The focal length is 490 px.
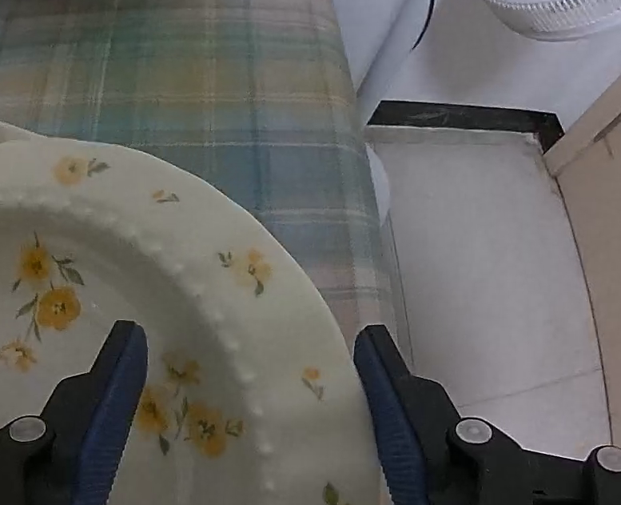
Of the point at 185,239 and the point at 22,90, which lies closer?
the point at 185,239

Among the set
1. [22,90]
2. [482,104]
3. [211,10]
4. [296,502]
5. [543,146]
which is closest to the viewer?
[296,502]

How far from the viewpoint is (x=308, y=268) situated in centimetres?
18.3

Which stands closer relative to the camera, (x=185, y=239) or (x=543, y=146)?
(x=185, y=239)

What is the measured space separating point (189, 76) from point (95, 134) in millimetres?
49

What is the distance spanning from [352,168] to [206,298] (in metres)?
0.110

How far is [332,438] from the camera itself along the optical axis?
9.8cm

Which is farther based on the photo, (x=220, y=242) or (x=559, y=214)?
(x=559, y=214)

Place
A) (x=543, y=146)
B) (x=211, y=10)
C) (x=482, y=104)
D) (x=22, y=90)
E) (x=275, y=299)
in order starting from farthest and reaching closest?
(x=543, y=146) → (x=482, y=104) → (x=211, y=10) → (x=22, y=90) → (x=275, y=299)

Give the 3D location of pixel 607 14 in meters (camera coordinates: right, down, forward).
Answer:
(0.285, -0.208, 0.359)

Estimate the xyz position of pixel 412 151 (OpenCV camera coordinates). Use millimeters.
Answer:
(237, -226, 1097)

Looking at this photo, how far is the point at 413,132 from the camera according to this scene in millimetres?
1113

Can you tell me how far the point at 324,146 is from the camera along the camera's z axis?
7.94 inches

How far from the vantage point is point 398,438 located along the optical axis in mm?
87

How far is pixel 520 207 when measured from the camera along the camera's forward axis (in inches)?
43.64

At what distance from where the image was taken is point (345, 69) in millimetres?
226

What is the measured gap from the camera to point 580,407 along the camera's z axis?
0.971m

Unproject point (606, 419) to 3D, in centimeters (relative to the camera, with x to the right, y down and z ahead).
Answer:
(71.0, 40.6, 97.3)

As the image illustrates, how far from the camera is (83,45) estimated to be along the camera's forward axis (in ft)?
0.645

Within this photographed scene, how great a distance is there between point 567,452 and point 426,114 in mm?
833

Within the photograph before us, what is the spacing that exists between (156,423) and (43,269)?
0.180 ft

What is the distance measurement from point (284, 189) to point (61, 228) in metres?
0.091

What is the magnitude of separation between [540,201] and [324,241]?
1.103m
